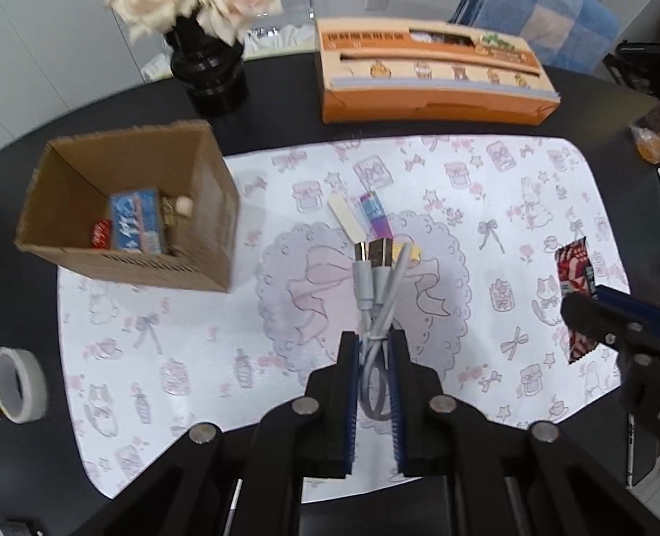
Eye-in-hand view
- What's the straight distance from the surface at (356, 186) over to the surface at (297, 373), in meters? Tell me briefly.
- The 3D distance between the surface at (356, 186) and the surface at (297, 373) comes to 0.21 m.
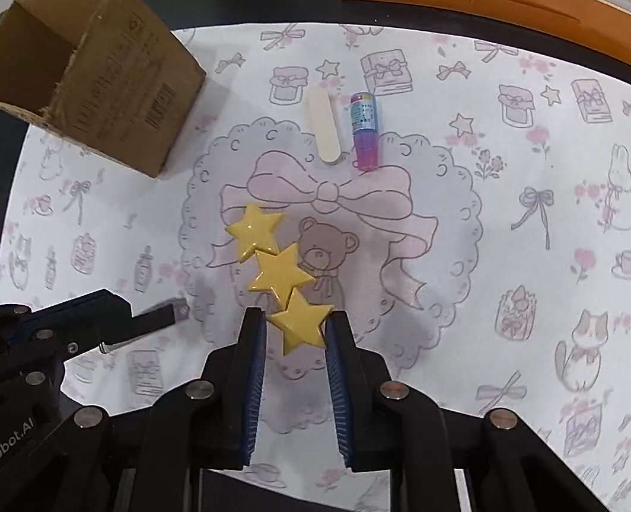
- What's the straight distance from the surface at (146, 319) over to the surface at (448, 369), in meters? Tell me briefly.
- The 3D distance between the surface at (146, 319) and the surface at (448, 369) comes to 0.20 m.
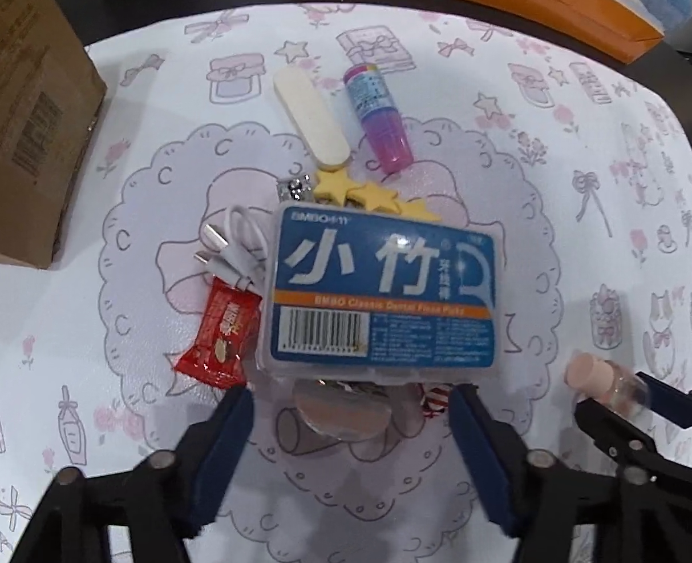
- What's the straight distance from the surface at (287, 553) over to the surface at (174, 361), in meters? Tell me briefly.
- The 3D distance between the surface at (287, 553) and the surface at (174, 361) comes to 0.10 m.
